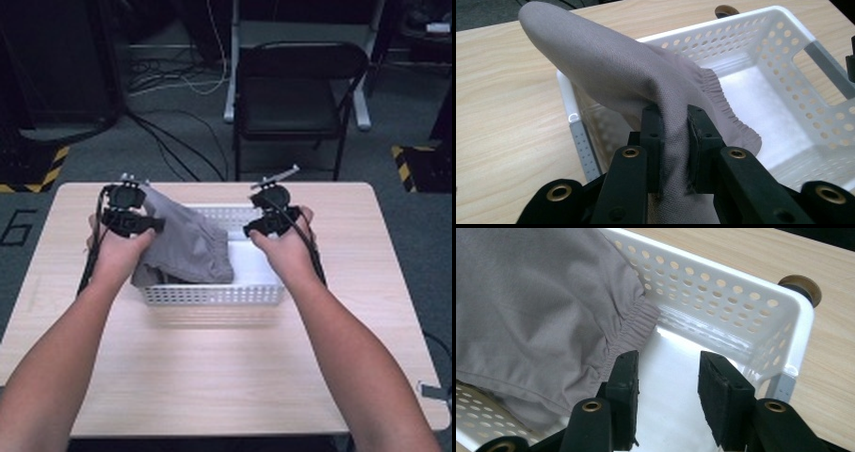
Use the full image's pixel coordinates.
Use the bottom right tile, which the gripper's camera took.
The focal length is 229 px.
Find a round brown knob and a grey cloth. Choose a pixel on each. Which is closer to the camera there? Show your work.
Round brown knob: pixel (800, 285), depth ≈ 27.7 cm
Grey cloth: pixel (521, 307), depth ≈ 19.7 cm
Comparison: 19.7 < 27.7
Answer: grey cloth
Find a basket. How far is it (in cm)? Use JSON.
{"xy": [742, 295], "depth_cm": 19.8}
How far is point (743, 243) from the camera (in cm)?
29.9
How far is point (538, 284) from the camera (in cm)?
19.9
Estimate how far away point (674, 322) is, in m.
0.261
